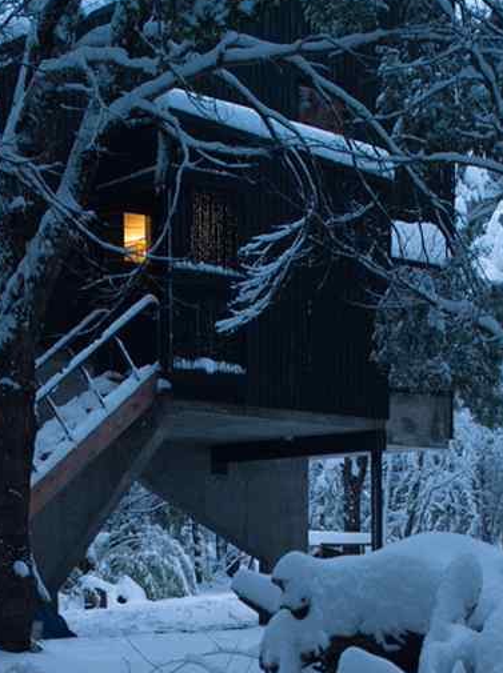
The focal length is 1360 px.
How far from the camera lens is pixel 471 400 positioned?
24.3 m

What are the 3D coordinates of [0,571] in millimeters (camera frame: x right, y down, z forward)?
(-2278, 2121, 12562)

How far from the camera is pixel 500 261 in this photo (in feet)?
122

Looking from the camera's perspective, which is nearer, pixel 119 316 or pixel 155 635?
pixel 155 635

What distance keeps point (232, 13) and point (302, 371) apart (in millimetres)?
12528

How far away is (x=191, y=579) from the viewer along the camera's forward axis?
126ft

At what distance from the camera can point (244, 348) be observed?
20.8 m

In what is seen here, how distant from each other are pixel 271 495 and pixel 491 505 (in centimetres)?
1909

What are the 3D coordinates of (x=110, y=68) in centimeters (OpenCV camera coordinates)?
(-132, -250, 1257)

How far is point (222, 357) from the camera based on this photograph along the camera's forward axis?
2053cm

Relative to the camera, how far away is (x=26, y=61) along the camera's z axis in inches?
488

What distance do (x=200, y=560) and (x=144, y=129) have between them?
2421cm

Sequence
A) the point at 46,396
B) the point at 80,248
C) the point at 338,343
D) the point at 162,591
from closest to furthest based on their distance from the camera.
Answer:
1. the point at 80,248
2. the point at 46,396
3. the point at 338,343
4. the point at 162,591

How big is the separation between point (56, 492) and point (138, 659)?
5.54 metres

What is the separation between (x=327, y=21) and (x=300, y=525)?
1234 cm

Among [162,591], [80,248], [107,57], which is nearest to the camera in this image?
[107,57]

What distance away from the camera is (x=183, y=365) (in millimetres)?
19758

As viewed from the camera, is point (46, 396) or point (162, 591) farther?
point (162, 591)

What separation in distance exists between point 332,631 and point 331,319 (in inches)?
642

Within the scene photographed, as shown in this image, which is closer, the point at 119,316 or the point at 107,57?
the point at 107,57

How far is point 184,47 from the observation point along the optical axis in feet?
36.8

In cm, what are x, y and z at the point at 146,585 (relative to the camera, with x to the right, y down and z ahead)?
(-277, 651, 3647)

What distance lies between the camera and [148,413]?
19634 mm
